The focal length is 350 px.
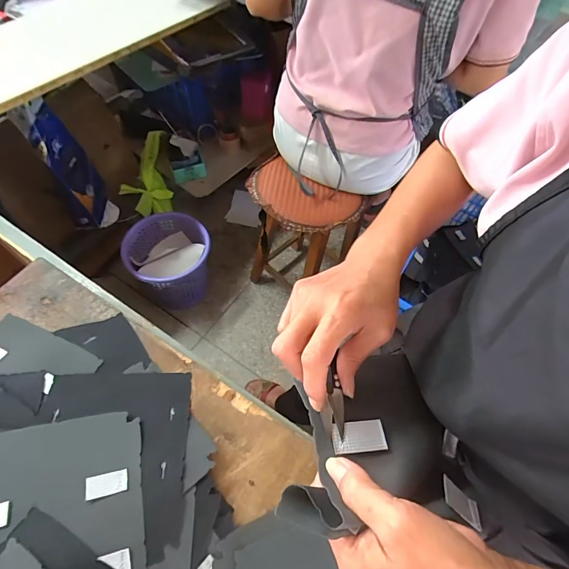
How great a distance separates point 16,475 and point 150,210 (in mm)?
1333

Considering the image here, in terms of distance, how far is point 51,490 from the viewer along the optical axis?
1.129 ft

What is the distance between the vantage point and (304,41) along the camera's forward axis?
67.1cm

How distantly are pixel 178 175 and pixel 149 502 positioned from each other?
1412mm

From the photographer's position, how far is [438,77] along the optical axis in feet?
2.14

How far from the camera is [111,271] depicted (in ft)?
5.14

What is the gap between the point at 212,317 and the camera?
1.40 m

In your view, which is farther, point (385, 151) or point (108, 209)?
point (108, 209)

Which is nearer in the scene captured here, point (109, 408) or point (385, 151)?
point (109, 408)

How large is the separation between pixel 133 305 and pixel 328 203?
3.177 feet

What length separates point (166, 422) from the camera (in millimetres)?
412

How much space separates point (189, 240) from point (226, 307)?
0.31 meters

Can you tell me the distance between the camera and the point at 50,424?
1.264 feet

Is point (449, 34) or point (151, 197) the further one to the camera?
point (151, 197)

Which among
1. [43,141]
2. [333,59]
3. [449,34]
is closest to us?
[449,34]

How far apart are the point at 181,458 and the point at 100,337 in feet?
0.67

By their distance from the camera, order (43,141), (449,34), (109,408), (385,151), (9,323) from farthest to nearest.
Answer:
1. (43,141)
2. (385,151)
3. (449,34)
4. (9,323)
5. (109,408)

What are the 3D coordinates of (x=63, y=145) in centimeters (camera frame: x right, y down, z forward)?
(-72.5, -45.5, 113.6)

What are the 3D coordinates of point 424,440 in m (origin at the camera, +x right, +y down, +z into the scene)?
(0.102, 0.114, 0.253)

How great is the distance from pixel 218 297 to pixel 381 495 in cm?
131.4

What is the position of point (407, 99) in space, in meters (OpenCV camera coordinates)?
(0.241, -0.364, 0.683)

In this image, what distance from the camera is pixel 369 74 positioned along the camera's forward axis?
62.3 cm

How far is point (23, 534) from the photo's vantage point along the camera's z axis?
320 millimetres
